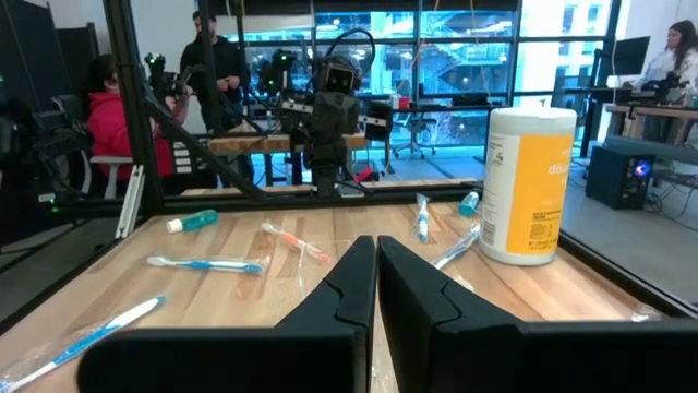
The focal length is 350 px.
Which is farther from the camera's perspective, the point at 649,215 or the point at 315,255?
the point at 649,215

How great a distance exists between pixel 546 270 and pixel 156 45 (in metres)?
3.99

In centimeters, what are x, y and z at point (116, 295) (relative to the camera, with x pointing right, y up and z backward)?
(-29.6, -13.0, -45.3)

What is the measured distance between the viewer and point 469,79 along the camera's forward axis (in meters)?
4.68

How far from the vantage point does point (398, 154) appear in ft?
15.51

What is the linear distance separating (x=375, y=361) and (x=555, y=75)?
539.6cm

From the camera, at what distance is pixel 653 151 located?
2.79 metres

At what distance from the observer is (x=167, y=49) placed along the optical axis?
3.48 m

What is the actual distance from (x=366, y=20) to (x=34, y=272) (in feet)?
13.60

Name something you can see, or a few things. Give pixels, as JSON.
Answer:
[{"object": "table", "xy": [360, 229]}]

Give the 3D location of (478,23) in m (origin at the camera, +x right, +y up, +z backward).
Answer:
(1.683, 2.181, -4.523)

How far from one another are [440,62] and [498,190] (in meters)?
4.61

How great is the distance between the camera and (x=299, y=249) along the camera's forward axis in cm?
57.0

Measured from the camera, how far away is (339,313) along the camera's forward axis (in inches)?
2.43

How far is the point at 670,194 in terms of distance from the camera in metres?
2.88

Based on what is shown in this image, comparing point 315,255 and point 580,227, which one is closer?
point 315,255

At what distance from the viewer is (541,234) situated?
45.8 cm

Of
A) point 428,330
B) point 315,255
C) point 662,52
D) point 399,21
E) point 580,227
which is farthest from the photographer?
point 399,21
